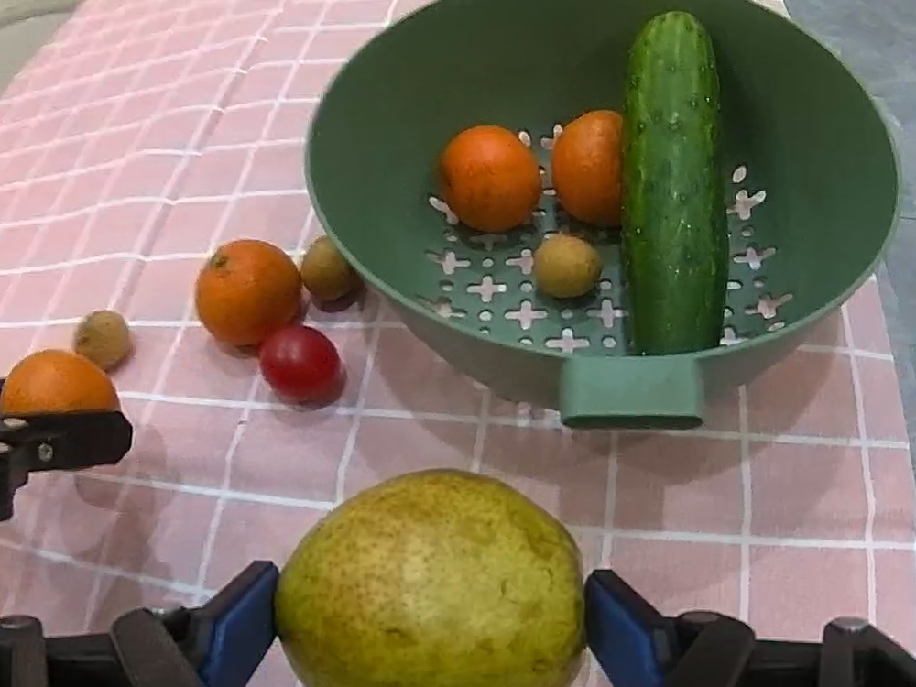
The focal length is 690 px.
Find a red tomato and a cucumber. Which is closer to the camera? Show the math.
Red tomato: at (299, 360), depth ≈ 24.7 cm
Cucumber: at (675, 223), depth ≈ 20.9 cm
Depths: 20.9 < 24.7
Closer: cucumber
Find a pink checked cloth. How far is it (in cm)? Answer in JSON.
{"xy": [147, 141], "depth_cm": 36.8}
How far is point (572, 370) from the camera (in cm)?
15.5
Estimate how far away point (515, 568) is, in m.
0.114
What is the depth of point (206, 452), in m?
0.261
